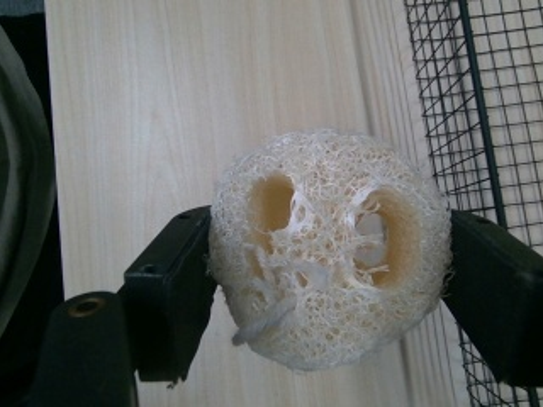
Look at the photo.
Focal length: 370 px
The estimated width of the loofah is 6 cm.
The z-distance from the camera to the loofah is 8 cm.
